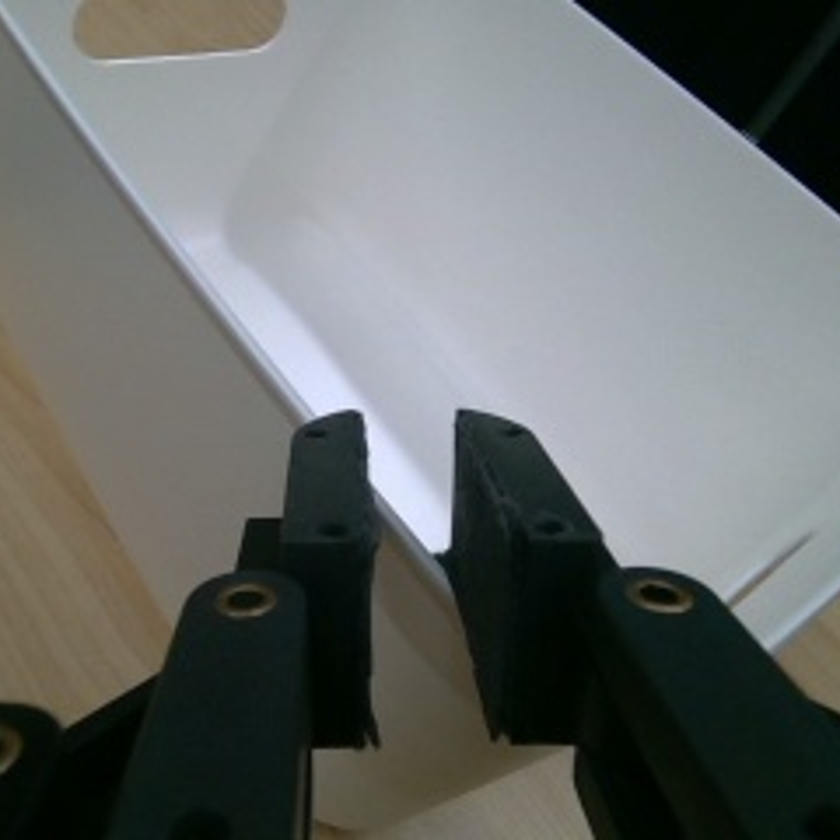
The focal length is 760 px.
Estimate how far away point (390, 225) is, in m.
0.34
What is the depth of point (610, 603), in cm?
6.8
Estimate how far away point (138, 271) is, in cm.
14.7
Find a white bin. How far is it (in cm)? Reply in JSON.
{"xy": [404, 218], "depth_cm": 33.2}
